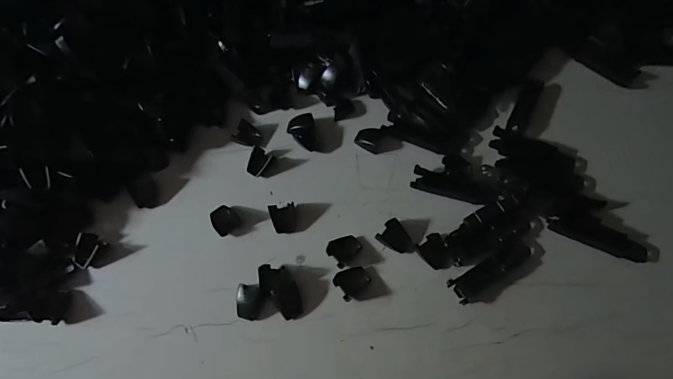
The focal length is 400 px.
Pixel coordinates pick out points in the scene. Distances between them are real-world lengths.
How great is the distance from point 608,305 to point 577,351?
0.130 feet

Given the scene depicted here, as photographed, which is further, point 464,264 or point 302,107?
point 302,107

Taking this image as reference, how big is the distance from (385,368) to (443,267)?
0.08 m

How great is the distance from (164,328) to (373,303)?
14.5 cm

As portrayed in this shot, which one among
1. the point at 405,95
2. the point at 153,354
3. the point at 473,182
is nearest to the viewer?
the point at 153,354

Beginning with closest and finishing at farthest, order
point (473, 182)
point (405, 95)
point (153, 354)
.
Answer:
point (153, 354) → point (473, 182) → point (405, 95)

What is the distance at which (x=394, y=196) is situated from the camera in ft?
1.03

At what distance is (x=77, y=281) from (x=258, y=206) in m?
0.14

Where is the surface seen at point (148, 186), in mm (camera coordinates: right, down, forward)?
(-150, -2, 323)

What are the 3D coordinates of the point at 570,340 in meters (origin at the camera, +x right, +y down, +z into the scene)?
(0.153, 0.098, 0.263)

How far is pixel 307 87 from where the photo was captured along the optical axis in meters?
0.36

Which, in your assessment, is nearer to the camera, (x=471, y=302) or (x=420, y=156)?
(x=471, y=302)

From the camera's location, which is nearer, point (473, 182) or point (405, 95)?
point (473, 182)

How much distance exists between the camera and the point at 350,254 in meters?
0.29

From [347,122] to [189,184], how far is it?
0.14 metres

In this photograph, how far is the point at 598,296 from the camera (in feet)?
0.90

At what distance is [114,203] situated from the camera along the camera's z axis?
315 mm

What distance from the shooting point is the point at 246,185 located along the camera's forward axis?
31.9 cm

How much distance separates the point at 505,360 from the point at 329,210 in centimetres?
15.6

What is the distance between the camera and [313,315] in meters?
0.28

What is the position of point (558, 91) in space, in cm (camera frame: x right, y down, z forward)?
(19.6, -8.6, 35.7)

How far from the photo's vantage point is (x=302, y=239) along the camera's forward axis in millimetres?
300

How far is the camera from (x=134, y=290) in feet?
0.94
